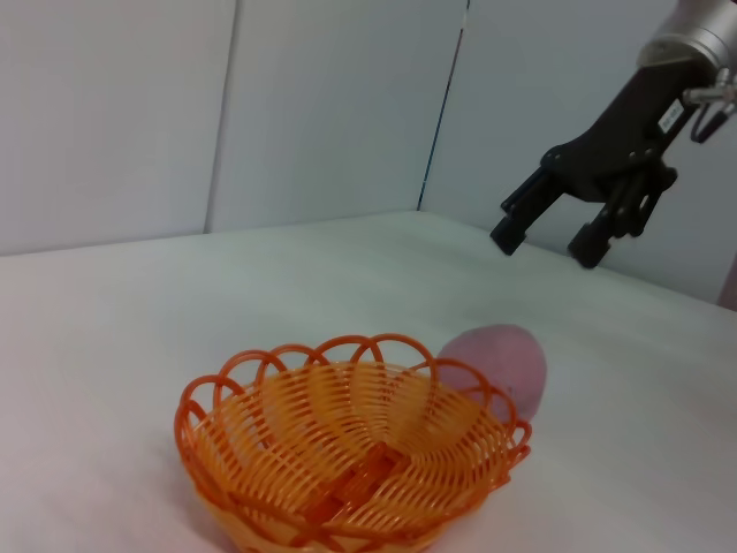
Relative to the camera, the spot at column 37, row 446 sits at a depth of 11.4 inches.
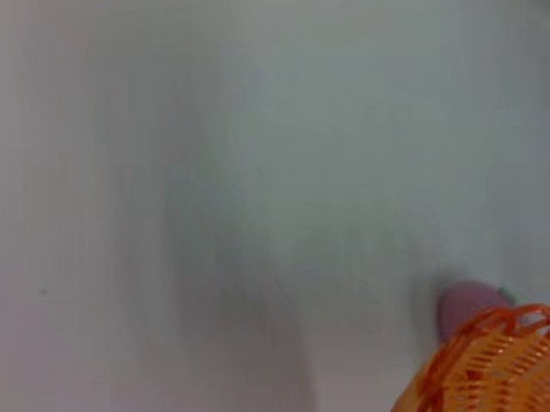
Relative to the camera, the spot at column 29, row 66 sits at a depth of 7.9 inches.
